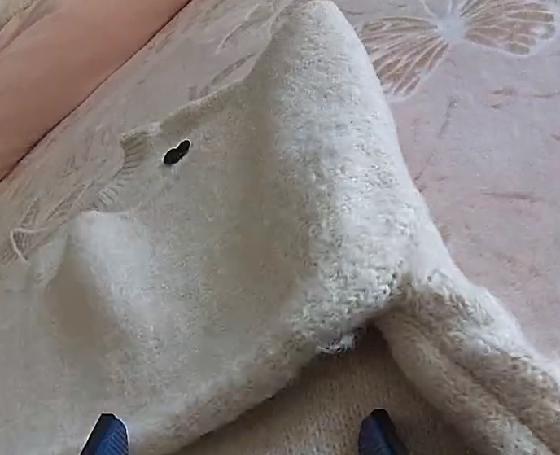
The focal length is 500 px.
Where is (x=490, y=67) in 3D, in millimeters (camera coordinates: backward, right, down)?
(-194, 89, -70)

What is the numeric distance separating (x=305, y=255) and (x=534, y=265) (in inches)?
2.52

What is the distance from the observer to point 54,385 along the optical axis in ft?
0.694

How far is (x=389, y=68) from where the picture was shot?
238mm

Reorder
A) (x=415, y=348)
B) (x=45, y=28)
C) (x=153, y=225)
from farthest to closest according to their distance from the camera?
(x=45, y=28)
(x=153, y=225)
(x=415, y=348)

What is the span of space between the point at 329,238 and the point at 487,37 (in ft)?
0.476

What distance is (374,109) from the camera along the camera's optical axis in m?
0.172

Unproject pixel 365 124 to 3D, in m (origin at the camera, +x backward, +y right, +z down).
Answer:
(-0.164, 0.029, -0.034)

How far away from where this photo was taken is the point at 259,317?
14.9 centimetres

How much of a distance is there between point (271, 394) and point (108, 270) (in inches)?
4.82

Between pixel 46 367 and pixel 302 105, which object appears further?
pixel 46 367

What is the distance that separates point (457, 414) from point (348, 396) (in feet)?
0.128

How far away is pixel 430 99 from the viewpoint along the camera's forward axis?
20.2 cm

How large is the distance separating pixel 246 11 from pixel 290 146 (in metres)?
0.343

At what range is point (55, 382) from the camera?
21.4cm

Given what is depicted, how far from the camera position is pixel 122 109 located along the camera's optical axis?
493mm

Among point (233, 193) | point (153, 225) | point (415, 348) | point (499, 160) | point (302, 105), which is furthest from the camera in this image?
point (153, 225)

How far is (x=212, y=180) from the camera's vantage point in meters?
0.234

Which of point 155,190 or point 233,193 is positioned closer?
point 233,193

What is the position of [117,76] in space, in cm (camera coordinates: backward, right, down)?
(-65.4, -21.9, -21.5)

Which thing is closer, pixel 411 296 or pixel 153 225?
pixel 411 296

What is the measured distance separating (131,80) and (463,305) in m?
0.528

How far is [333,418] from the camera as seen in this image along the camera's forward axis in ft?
0.431
